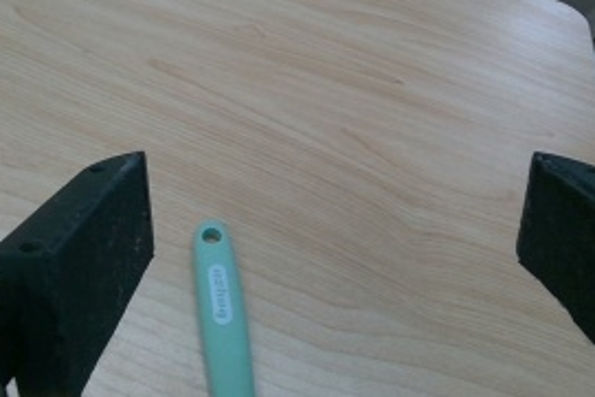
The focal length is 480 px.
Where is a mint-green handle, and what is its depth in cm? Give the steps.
Pixel: (222, 316)
Endpoints: (201, 318), (244, 312)
Size in the image = sqrt((244 - 201)**2 + (318 - 312)**2) = 43 px
Real size ~ 1.6 cm
Distance from the camera = focal length * real size / size in the image = 480 * 1.6 / 43 = 17.9 cm
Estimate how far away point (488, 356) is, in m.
0.196
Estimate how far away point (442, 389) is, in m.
0.184
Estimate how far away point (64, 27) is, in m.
0.282
